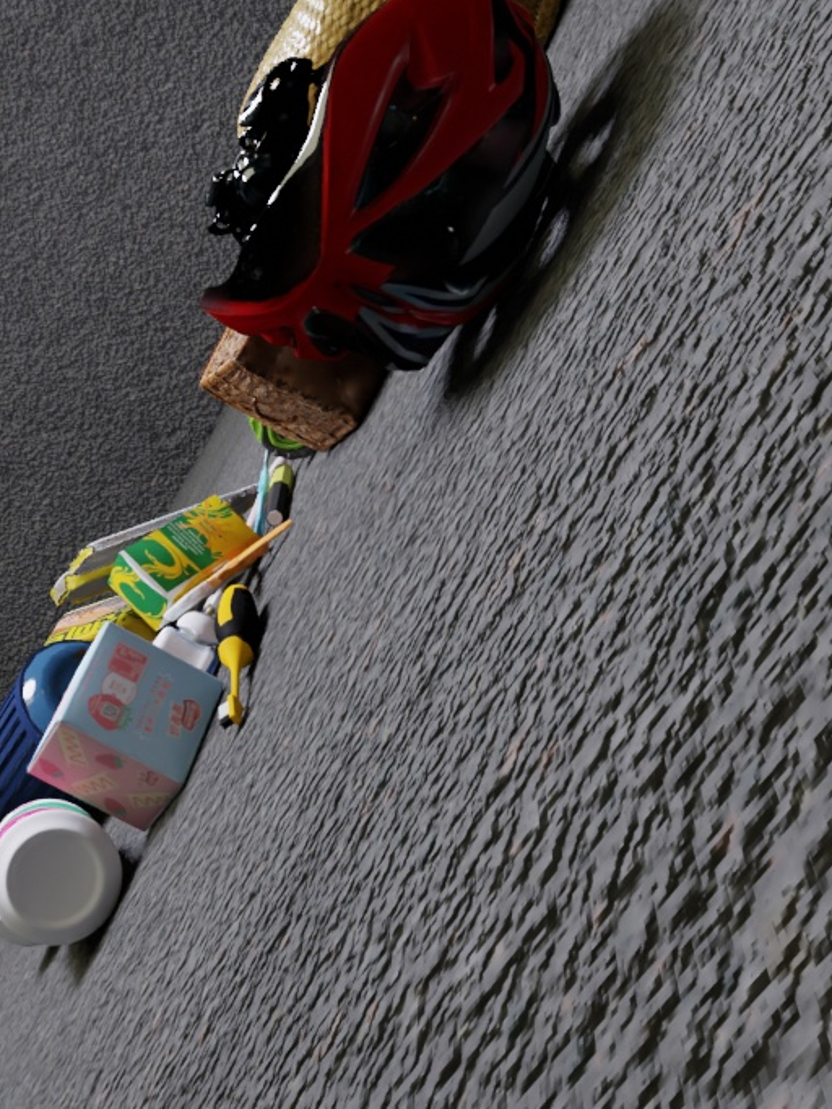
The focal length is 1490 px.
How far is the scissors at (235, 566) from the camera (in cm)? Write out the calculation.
Edge pixels: (162, 615), (292, 521)
Physical size across the line of sight ~ 12.5 cm
Size in pixels = sqrt((292 - 162)**2 + (615 - 521)**2) = 160 px
Distance from the camera = focal length * physical size / size in pixels = 1490 * 12.5 / 160 = 116.4 cm
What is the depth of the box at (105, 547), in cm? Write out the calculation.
Edge pixels: (50, 597), (252, 483)
Physical size across the line of sight ~ 21.8 cm
Size in pixels = sqrt((252 - 50)**2 + (597 - 483)**2) = 232 px
Distance from the camera = focal length * physical size / size in pixels = 1490 * 21.8 / 232 = 140.0 cm
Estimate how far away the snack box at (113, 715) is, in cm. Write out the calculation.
Edge pixels: (166, 651), (86, 804)
Physical size across the line of sight ~ 11.8 cm
Size in pixels = sqrt((166 - 86)**2 + (804 - 651)**2) = 173 px
Distance from the camera = focal length * physical size / size in pixels = 1490 * 11.8 / 173 = 101.6 cm
